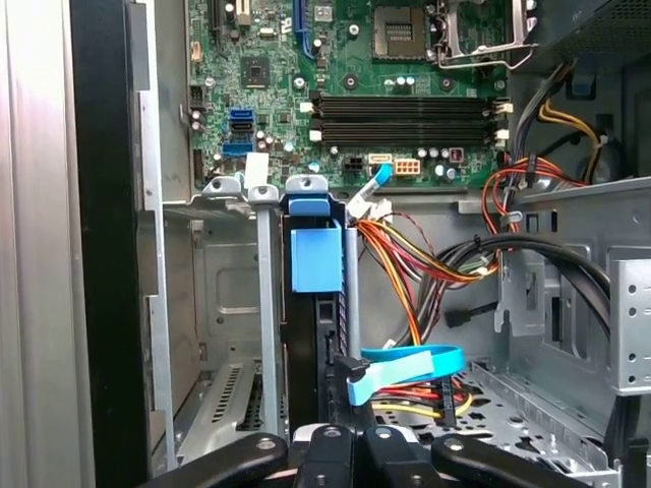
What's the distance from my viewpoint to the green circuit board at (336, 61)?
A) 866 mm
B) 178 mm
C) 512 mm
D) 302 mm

D) 302 mm

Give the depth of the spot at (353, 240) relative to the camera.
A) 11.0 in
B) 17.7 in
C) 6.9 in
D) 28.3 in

C) 6.9 in

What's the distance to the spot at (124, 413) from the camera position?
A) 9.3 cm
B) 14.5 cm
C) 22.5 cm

B) 14.5 cm

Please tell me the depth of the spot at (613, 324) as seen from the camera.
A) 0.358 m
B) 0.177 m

B) 0.177 m

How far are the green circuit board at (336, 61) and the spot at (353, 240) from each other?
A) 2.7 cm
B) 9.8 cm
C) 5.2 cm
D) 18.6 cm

D) 18.6 cm

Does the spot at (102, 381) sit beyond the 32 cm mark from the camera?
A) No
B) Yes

A) No

